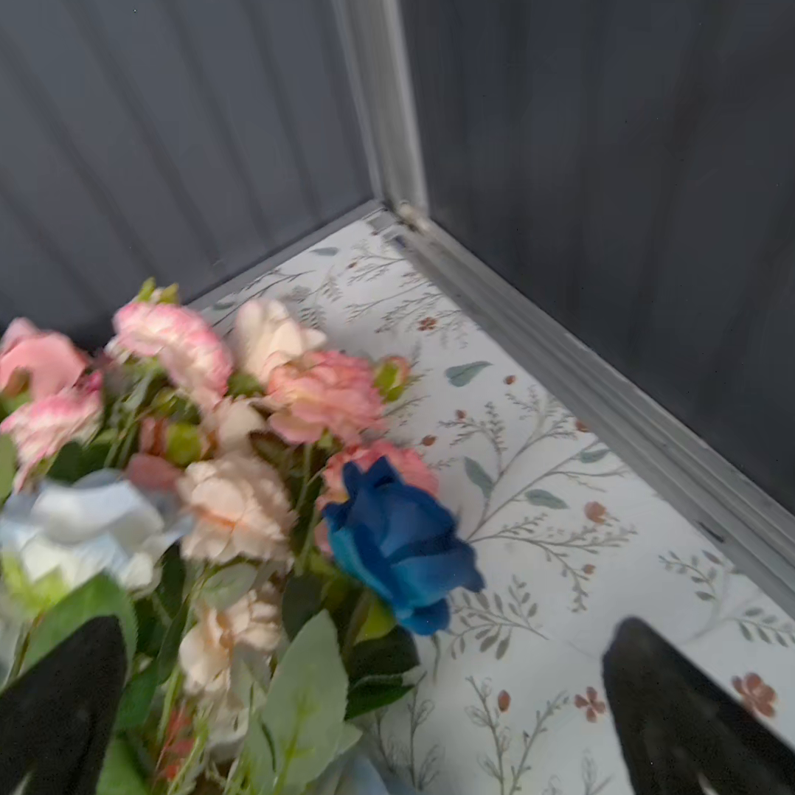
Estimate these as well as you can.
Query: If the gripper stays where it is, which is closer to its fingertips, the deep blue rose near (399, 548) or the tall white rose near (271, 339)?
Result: the deep blue rose
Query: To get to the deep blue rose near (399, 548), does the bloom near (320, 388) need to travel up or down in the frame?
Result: down
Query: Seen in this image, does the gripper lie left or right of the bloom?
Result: right
